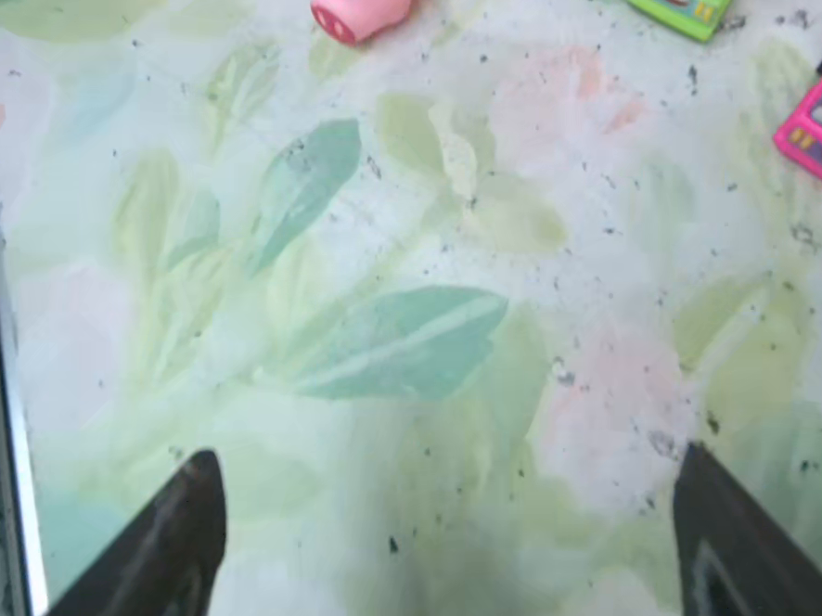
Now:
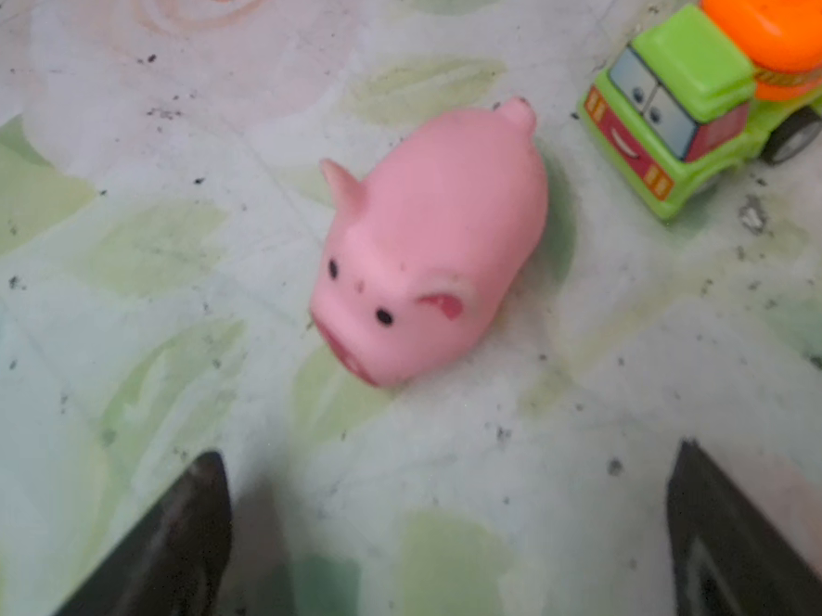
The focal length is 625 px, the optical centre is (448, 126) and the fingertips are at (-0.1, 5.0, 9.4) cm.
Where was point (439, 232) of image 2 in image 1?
out of view
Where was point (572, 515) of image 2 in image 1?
[463, 81]
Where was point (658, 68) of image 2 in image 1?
out of view
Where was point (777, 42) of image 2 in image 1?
out of view
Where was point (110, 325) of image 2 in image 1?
[198, 51]
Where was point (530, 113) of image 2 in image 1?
out of view
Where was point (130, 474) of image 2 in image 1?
[229, 109]
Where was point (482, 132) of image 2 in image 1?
out of view
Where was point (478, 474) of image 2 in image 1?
[413, 75]
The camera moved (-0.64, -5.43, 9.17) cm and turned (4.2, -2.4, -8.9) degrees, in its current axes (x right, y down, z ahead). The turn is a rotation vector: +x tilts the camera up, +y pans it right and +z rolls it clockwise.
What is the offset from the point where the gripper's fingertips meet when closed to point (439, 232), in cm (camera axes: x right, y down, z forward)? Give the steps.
In image 1: out of view, so can't triangulate
Depth by eye ≈ 9.6 cm
Right of the camera = (x − centre x) × depth ÷ focal length = (439 − 448) × 9.6 ÷ 625 = -0.1 cm
Down from the camera = (y − centre y) × depth ÷ focal length = (232 − 126) × 9.6 ÷ 625 = 1.6 cm
Offset = (right, down, depth) − fingertips = (-0.1, 1.6, 9.6) − (-0.1, 5.0, 9.4) = (0.0, -3.4, 0.2) cm
Would closing now pinch that exact spot? no
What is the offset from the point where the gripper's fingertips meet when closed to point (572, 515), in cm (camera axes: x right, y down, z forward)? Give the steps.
In image 1: (463, 81)
Lens distortion: small
With the camera's turn undone = (463, 81) rotated by (-4.2, 2.4, 8.9) degrees = (492, 132)
Disparity in y = 132 − 515 = -383 px
Pixels from centre = 132 − 126 = 6 px
Depth = (focal length × move down − pixels from centre × move ahead) ÷ disparity = (625 × (-5.43) − 6 × 9.17) ÷ (-383) = (-3393.75 − 55.02) ÷ (-383) = -3448.77 ÷ (-383) = 9.0 cm
Right of the camera ≈ 1.8 cm
Down from the camera ≈ 5.2 cm
Offset = (right, down, depth) − fingertips = (1.8, 5.2, 9.0) − (-0.1, 5.0, 9.4) = (1.9, 0.2, -0.4) cm
Would closing now pinch that exact spot? yes
